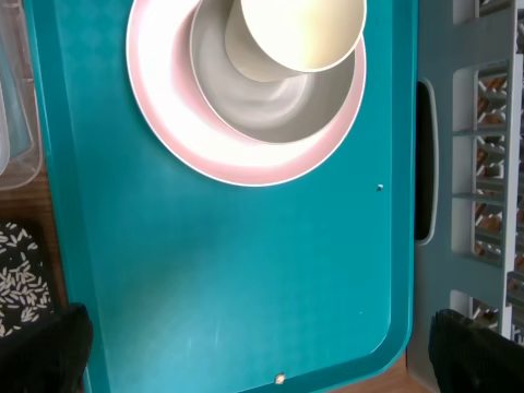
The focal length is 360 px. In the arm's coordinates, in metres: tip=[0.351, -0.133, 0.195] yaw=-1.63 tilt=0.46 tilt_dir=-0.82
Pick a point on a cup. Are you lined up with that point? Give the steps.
Cup: at (290, 37)
Going straight down, the gripper lands at: (179, 208)
Gap right in the picture ~ 0.052 m
Gap up in the picture ~ 0.108 m
Picture right, in the arm's axes = (cos(yaw), sin(yaw)) = (cos(-1.63), sin(-1.63)) = (-0.059, -0.998)
Picture up, in the arm's axes = (-sin(yaw), cos(yaw)) = (0.998, -0.059)
Move = gap right * picture right + gap up * picture up = 0.052 * (-0.059, -0.998) + 0.108 * (0.998, -0.059) = (0.105, -0.058) m
Goal = tip + move = (0.351, -0.133) + (0.105, -0.058) = (0.456, -0.191) m
Length of the move = sqrt(0.105**2 + (-0.058)**2) = 0.120 m
Lined up (within 0.02 m)? 0.120 >= 0.02, so no
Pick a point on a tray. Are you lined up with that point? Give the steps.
Tray: at (240, 283)
Going straight down, the gripper lands at: (179, 208)
Gap right in the picture ~ 0.050 m
Gap up in the picture ~ -0.067 m
Picture right, in the arm's axes = (cos(yaw), sin(yaw)) = (cos(-1.63), sin(-1.63)) = (-0.059, -0.998)
Picture up, in the arm's axes = (-sin(yaw), cos(yaw)) = (0.998, -0.059)
Move = gap right * picture right + gap up * picture up = 0.050 * (-0.059, -0.998) + (-0.067) * (0.998, -0.059) = (-0.070, -0.046) m
Goal = tip + move = (0.351, -0.133) + (-0.070, -0.046) = (0.281, -0.179) m
Length of the move = sqrt((-0.070)**2 + (-0.046)**2) = 0.084 m
Lined up (within 0.02 m)? 0.084 >= 0.02, so no
